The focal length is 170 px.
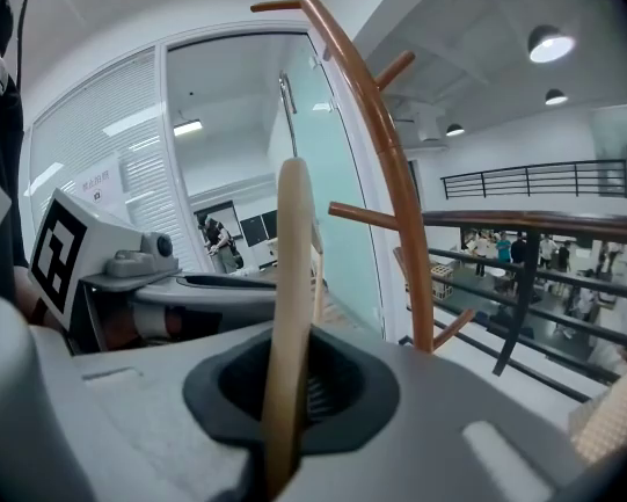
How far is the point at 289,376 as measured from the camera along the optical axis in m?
0.077

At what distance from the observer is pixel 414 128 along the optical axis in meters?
3.170

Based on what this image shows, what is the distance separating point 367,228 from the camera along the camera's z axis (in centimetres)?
105.8

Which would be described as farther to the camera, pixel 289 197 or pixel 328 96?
pixel 328 96

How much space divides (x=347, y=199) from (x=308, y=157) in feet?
2.165

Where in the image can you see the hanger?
[292, 275]

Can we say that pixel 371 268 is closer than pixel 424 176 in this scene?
Yes

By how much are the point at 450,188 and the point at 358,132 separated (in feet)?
24.126

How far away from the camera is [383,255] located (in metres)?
1.061

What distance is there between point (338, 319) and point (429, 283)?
1.918 metres

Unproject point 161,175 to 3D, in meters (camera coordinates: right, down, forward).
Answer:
(-0.700, -0.336, 0.590)

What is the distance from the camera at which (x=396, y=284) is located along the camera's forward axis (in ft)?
3.705

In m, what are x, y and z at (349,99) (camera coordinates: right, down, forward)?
(0.228, -0.877, 0.796)

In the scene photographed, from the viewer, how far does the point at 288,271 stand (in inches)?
3.22

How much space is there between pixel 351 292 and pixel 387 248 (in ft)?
2.385

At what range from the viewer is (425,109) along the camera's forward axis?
2833 millimetres

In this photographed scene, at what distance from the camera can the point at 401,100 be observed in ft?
10.586

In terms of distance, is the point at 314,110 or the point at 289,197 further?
the point at 314,110

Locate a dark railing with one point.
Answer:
(540, 228)
